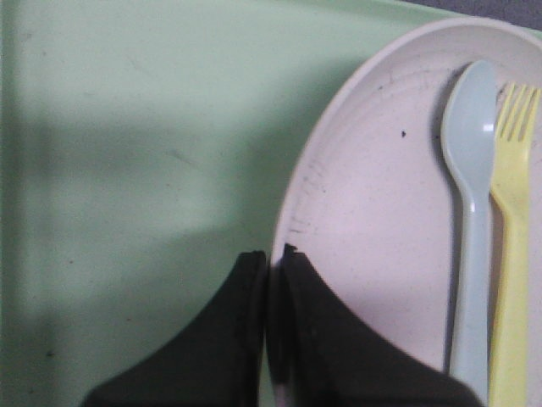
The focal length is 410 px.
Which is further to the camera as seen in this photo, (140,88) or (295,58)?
(295,58)

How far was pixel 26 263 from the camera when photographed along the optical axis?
0.434 feet

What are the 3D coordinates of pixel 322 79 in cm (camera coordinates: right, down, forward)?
(2.5, -5.2, 20.6)

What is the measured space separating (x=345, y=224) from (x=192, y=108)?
7.8 cm

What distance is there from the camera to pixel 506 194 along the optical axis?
0.193m

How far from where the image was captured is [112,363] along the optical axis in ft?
0.445

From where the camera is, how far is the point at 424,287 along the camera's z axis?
0.174 m

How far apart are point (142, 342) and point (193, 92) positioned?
98mm

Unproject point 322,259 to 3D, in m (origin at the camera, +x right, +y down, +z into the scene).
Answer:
(0.018, 0.027, 0.150)

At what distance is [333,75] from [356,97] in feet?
0.194

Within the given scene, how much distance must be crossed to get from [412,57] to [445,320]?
110 millimetres

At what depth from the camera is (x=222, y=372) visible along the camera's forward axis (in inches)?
2.44

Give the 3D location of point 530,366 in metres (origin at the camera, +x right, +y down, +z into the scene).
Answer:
(0.121, 0.085, 0.195)

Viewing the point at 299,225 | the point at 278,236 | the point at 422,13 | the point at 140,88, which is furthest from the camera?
the point at 422,13

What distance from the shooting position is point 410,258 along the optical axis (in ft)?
0.562

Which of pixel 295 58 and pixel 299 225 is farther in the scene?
pixel 295 58

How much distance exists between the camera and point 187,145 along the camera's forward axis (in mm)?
167

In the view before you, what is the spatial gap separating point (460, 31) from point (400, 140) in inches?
1.82

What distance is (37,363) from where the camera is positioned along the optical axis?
12.6 centimetres

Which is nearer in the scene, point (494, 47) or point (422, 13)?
point (494, 47)

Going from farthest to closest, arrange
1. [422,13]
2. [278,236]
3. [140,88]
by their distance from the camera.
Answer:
[422,13] → [140,88] → [278,236]

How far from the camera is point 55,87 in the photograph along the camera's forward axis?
0.152 m

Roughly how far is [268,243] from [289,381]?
8.0 centimetres
